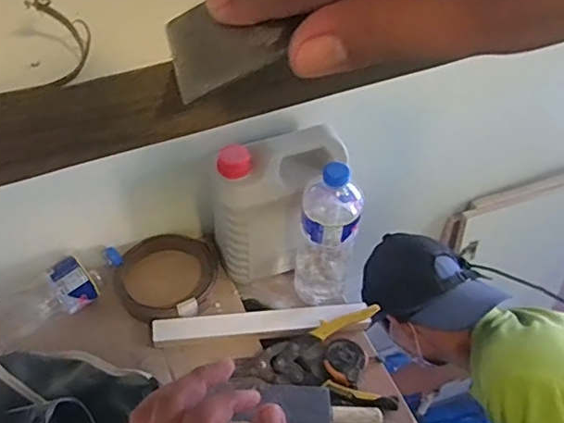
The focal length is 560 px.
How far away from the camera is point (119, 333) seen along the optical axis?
0.820m

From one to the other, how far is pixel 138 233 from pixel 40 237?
14.8 centimetres

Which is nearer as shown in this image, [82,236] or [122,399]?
[122,399]

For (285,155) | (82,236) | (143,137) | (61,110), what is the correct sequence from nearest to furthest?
(61,110) < (143,137) < (285,155) < (82,236)

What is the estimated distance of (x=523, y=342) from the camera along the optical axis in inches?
31.90

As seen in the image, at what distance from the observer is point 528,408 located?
740 mm

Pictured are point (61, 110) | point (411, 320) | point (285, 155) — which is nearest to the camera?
point (61, 110)

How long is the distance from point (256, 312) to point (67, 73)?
0.662 m

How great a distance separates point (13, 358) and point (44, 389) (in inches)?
2.70

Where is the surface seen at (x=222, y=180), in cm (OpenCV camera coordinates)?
(-8.0, -4.0, 72.8)

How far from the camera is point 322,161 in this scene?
2.463ft

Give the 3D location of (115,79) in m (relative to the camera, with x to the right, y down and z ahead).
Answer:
(-0.059, -0.046, 0.193)

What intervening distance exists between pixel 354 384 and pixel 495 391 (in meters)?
0.189

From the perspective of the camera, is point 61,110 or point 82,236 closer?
point 61,110

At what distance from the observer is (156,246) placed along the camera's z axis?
882 mm

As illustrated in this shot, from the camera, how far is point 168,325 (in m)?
0.788

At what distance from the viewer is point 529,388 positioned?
2.438 ft

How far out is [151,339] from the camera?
0.787 m

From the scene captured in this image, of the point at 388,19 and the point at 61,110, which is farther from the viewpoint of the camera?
the point at 61,110

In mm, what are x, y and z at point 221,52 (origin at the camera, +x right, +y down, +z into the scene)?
(-21, -53, 190)

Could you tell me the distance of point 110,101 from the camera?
196mm

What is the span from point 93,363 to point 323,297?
0.356m

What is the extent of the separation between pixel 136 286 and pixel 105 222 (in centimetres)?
11.2
